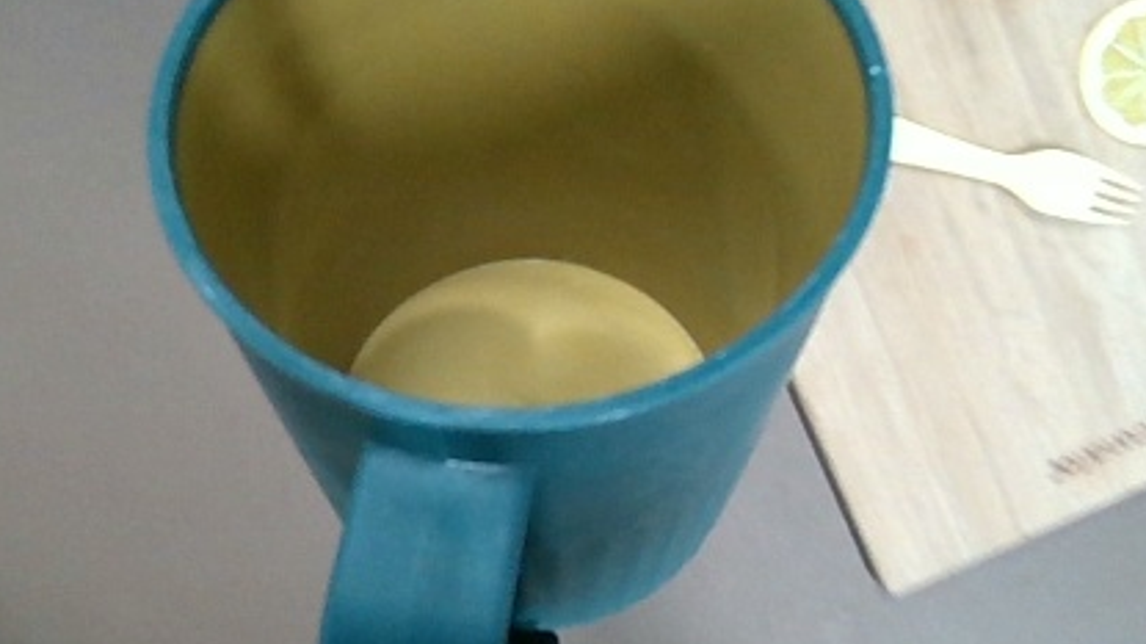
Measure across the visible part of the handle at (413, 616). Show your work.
Real size ~ 1.9 cm
Opposite edges: (326, 606), (510, 628)
Size in pixels = sqrt((510 - 326)**2 + (628 - 606)**2) = 185 px
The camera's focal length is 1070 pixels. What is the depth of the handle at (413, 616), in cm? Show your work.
Distance = focal length * real size / size in pixels = 1070 * 1.9 / 185 = 11.0 cm
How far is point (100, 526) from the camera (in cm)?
48.2
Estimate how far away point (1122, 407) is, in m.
0.460
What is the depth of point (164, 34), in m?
0.449
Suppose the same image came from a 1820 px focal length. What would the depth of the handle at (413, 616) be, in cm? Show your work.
Distance = focal length * real size / size in pixels = 1820 * 1.9 / 185 = 18.7 cm
